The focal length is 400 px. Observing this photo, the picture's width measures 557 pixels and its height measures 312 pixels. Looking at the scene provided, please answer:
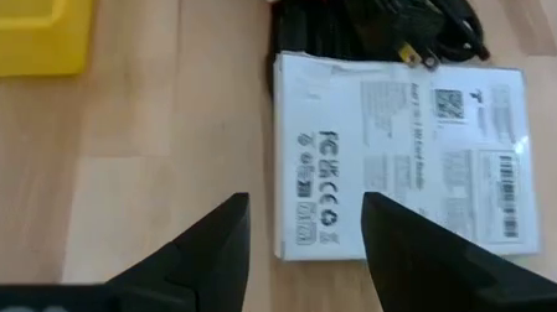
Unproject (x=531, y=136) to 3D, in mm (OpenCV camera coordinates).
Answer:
(136, -10, 217)

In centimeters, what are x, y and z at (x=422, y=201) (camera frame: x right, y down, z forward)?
(6.1, 1.9, 17.1)

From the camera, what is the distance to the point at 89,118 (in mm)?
195

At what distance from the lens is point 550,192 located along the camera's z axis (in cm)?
20.7

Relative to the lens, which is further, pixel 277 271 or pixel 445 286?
pixel 277 271

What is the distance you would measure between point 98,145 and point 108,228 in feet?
0.133

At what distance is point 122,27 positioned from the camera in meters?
0.214

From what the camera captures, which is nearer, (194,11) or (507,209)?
(507,209)

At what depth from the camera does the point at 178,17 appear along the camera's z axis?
22.0 centimetres

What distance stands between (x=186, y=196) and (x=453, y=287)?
0.142 metres

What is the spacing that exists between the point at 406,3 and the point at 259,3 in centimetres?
9.0

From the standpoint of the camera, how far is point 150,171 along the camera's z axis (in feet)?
0.623

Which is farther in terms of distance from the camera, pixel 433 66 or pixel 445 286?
pixel 433 66

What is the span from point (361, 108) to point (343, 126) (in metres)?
0.012

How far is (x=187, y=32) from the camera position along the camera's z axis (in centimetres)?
21.7

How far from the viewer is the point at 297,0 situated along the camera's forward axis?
20.5 cm

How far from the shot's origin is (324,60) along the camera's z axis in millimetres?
172

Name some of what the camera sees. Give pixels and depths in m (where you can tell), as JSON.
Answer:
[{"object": "black cable", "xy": [382, 8]}, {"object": "flat white printed card", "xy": [407, 156], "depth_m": 0.172}]
